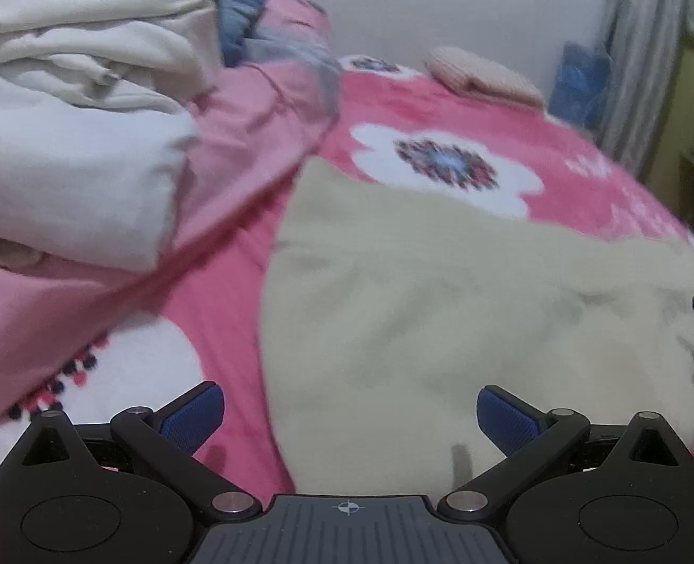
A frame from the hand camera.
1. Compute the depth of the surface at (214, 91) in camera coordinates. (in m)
I'd say 0.294 m.
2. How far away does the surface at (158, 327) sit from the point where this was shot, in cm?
It's roughly 20.3 cm from the lens.
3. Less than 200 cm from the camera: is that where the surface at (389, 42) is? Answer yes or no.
yes
